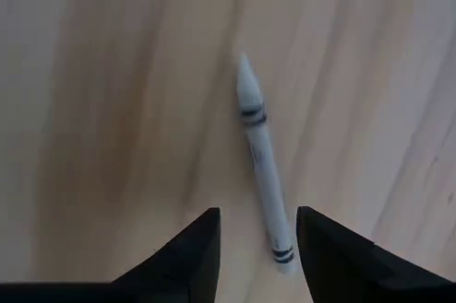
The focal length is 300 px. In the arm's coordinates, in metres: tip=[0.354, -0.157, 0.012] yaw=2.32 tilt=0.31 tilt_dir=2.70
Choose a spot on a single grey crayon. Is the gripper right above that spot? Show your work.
Single grey crayon: at (263, 164)
Spot straight below the gripper: (248, 205)
Offset right in the image ≈ 0.006 m
Offset up in the image ≈ 0.018 m
Image right, in the arm's axes = (cos(yaw), sin(yaw)) = (cos(2.32), sin(2.32)) = (-0.681, 0.732)
Image up, in the arm's axes = (-sin(yaw), cos(yaw)) = (-0.732, -0.681)
Move = offset right × image right + offset up × image up = 0.006 × (-0.681, 0.732) + 0.018 × (-0.732, -0.681) = (-0.017, -0.008) m
Goal = tip + move = (0.354, -0.157) + (-0.017, -0.008) = (0.337, -0.165) m
Distance to move = √((-0.017)² + (-0.008)²) = 0.019 m
Lined up (within 0.02 m)? 0.019 < 0.02, so yes
